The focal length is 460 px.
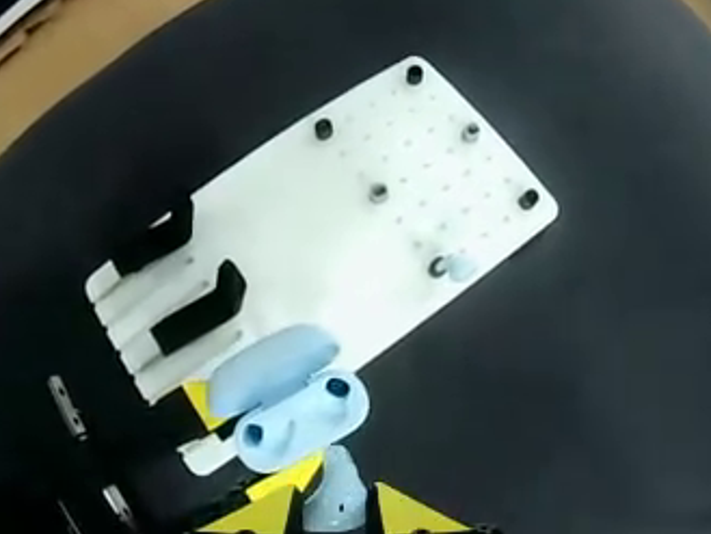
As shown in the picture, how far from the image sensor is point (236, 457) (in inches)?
10.16

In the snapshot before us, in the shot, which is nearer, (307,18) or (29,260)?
(29,260)

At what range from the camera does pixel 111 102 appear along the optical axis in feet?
1.078

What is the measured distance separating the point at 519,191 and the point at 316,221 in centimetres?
13.8

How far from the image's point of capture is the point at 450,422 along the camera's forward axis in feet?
0.862

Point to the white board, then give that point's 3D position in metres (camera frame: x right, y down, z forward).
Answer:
(383,189), at (0.018, -0.049, 0.287)

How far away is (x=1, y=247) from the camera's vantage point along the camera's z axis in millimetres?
299

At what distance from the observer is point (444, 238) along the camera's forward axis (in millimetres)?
287

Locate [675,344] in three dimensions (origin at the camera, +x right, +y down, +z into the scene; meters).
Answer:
(0.234, 0.049, 0.272)

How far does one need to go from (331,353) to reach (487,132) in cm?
22.5

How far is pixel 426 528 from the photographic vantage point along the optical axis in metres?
0.085

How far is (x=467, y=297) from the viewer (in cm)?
28.2

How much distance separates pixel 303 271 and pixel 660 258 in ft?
0.851

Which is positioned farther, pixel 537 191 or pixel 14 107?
pixel 14 107

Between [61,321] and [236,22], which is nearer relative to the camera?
[61,321]

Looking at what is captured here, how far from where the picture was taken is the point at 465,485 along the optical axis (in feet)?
0.829

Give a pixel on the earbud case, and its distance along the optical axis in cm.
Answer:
[305, 418], 14.8 cm

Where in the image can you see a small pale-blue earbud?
(333, 494)

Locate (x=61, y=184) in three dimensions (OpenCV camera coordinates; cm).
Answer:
(-23.4, -7.4, 31.1)

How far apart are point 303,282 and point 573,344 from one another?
18.0 cm
